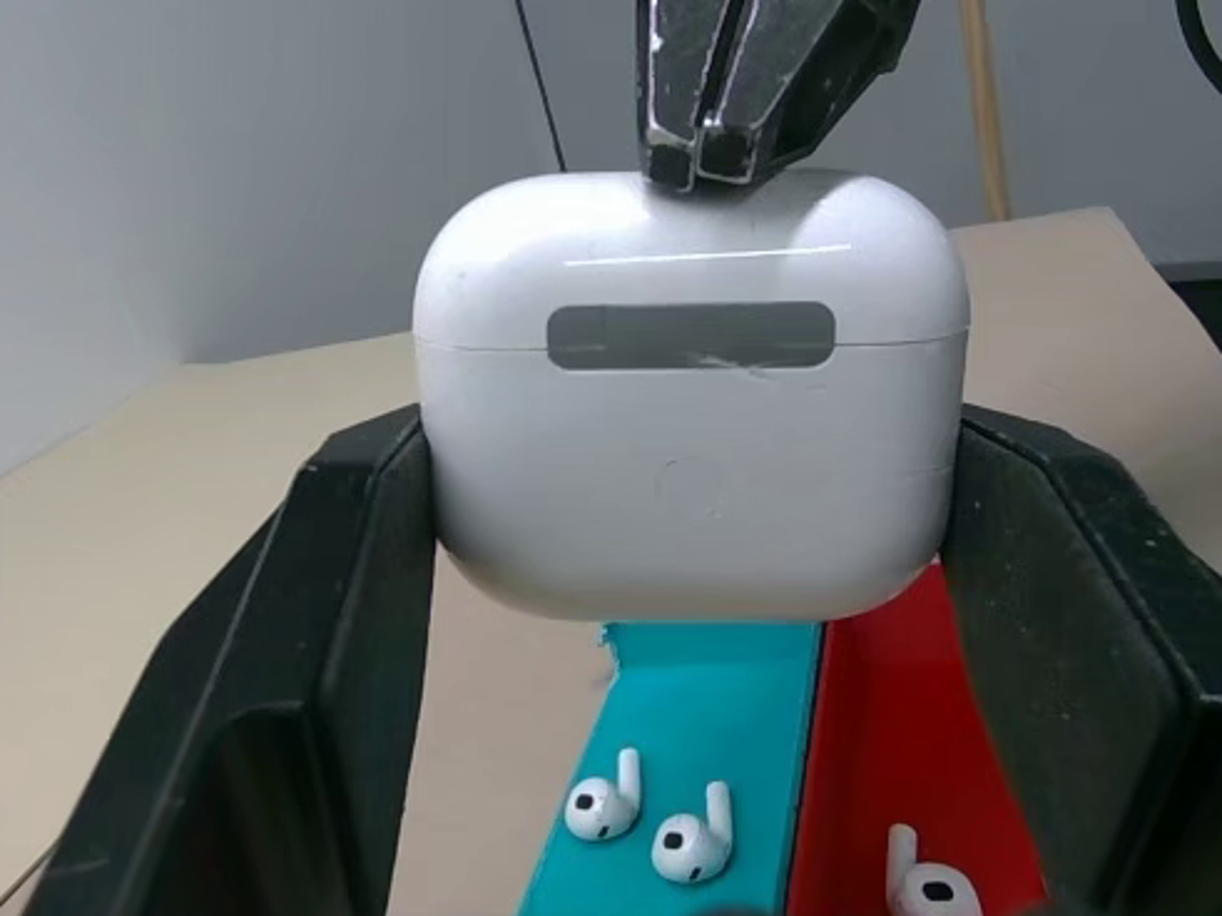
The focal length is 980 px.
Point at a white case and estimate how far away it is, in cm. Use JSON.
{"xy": [688, 419], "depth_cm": 8.7}
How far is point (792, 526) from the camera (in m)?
0.09
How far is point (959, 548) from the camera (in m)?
0.09
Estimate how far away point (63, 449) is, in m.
0.82
